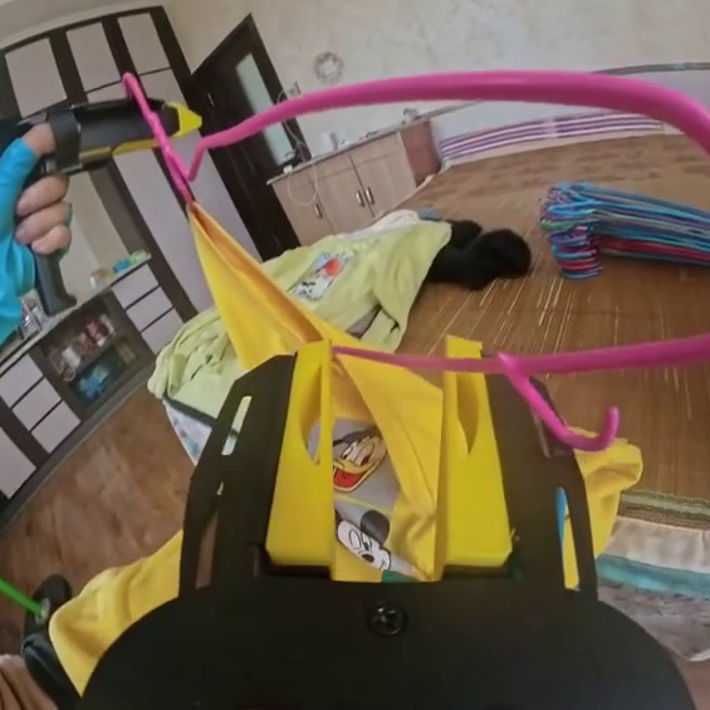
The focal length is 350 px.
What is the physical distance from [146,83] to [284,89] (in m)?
1.458

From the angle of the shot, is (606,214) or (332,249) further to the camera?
(332,249)

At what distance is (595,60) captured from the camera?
1.178 metres

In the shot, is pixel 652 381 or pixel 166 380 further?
pixel 166 380

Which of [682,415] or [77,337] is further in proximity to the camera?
[77,337]

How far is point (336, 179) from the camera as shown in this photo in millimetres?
2160

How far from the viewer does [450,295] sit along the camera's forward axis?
2.081 ft

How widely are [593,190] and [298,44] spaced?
263.4 centimetres

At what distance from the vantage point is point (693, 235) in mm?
362

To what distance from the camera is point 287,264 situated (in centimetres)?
98.3

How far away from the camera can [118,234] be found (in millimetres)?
2873

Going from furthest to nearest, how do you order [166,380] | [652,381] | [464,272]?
[166,380] → [464,272] → [652,381]

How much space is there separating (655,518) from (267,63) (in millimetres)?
3433

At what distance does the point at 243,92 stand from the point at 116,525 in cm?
342.8

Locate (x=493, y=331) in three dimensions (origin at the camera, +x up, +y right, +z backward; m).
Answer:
(0.036, 0.204, -0.497)

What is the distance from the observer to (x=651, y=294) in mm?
409

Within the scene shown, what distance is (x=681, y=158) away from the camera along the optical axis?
33.04 inches

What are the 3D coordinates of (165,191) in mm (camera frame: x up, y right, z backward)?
(1455, -1752, -2772)

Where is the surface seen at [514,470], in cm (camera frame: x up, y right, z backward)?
(-2.6, 3.5, -7.2)

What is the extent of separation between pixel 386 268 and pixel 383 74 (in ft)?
6.994

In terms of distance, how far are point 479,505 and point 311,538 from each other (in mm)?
34

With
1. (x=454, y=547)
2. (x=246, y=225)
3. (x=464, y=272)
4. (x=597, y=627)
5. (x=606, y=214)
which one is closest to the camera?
(x=597, y=627)

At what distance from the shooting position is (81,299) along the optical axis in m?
2.532
